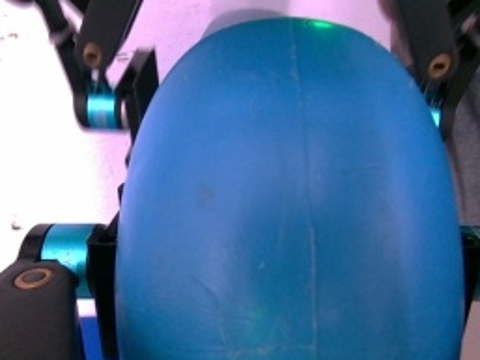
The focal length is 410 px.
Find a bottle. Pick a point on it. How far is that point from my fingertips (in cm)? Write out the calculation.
Where the fingertips would meet: at (266, 222), depth ~ 11.4 cm
Bottle: at (288, 224), depth ~ 6.6 cm
Forward = object depth - fingertip depth = 6.6 - 11.4 = -4.8 cm
Right of the fingertips ~ 0.0 cm
Down from the fingertips ~ -0.3 cm
Distance = sqrt(forward**2 + right**2 + down**2) = sqrt((-4.8)**2 + 0.0**2 + (-0.3)**2) = 4.8 cm
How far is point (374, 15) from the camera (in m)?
0.236
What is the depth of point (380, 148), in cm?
7.0
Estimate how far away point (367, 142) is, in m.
0.070
